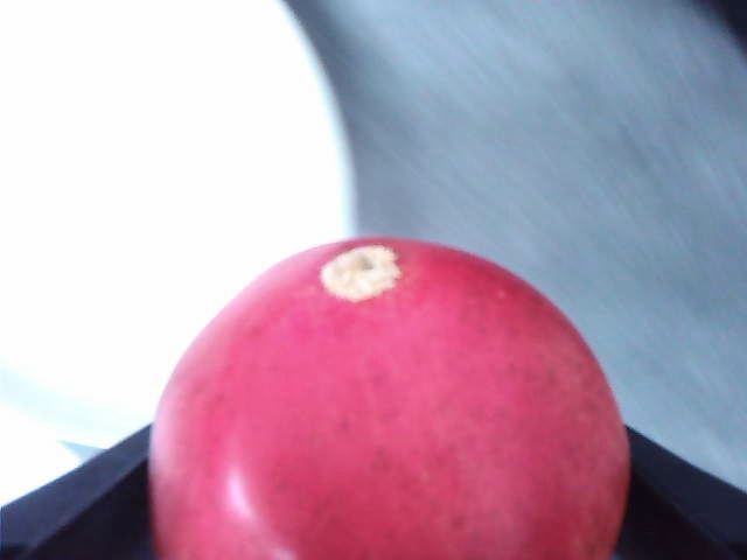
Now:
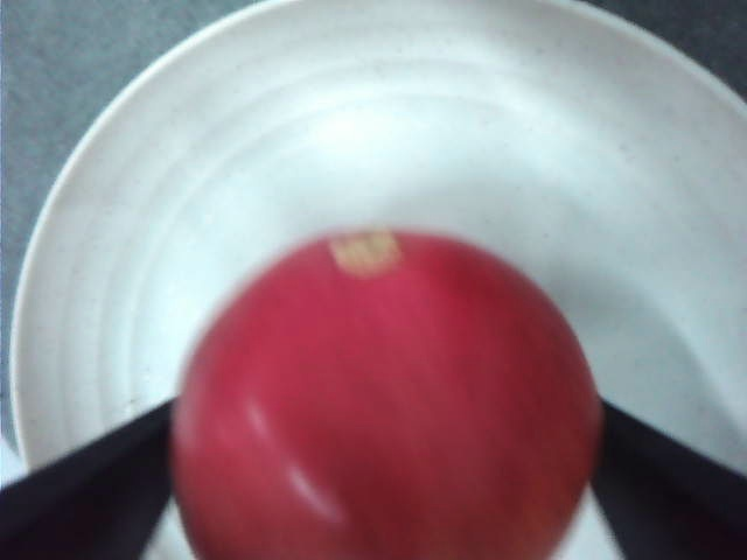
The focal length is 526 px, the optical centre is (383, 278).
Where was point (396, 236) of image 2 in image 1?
moved
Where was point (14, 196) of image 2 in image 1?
out of view
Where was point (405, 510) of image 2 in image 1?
out of view
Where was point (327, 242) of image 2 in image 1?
moved
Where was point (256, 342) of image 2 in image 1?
moved
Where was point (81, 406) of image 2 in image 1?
out of view
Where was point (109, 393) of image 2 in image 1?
out of view
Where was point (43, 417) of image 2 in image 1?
out of view
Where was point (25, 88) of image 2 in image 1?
out of view
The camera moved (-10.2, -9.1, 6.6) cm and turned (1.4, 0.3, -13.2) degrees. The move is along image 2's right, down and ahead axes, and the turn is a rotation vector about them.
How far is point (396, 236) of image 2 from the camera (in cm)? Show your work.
Match in image 1: it moved, so can't triangulate
Depth: about 8.8 cm
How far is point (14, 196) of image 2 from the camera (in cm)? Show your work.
Match in image 1: out of view, so can't triangulate
Depth: about 16.0 cm
